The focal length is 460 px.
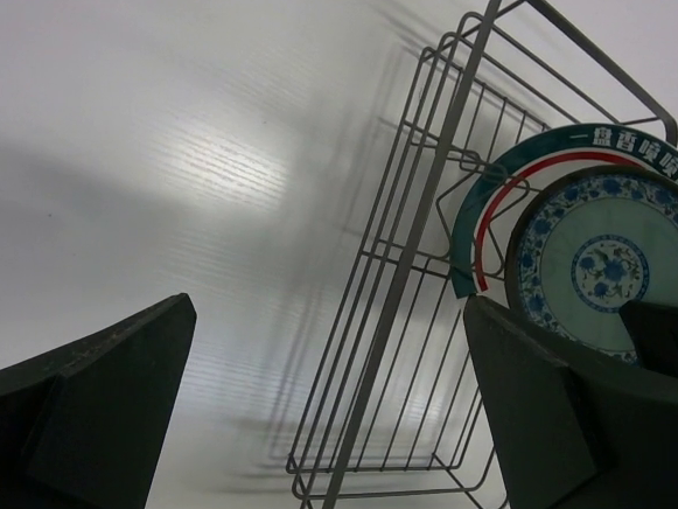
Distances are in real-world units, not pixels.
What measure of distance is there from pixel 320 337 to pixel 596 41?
16.88 inches

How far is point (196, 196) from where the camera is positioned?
316mm

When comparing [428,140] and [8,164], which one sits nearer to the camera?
[8,164]

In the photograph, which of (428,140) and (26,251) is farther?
(428,140)

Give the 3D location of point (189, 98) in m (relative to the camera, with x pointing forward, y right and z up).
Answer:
(0.300, -0.098, 0.103)

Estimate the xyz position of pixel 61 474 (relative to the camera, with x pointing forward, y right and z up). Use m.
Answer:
(0.081, -0.049, -0.039)

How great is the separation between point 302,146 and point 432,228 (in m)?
0.15

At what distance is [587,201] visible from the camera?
13.40 inches

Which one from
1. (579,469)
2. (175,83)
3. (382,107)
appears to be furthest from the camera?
(382,107)

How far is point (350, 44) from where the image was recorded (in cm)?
34.6

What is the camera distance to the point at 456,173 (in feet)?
1.38

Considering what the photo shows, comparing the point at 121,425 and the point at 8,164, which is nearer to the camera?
the point at 121,425

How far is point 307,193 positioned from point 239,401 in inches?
6.78

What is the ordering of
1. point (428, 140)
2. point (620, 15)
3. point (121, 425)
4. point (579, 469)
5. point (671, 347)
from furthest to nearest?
point (620, 15) → point (428, 140) → point (671, 347) → point (121, 425) → point (579, 469)

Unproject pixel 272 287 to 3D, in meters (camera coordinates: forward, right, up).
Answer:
(0.358, -0.052, -0.026)

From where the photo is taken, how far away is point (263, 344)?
1.194 ft

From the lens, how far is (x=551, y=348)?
94 mm

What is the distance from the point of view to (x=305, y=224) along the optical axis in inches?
14.15

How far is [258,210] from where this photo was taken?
33.9cm

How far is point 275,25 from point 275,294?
7.75 inches

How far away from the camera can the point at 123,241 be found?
300mm

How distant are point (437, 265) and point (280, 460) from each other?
22.2 centimetres

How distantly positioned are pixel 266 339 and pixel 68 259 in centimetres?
15.0
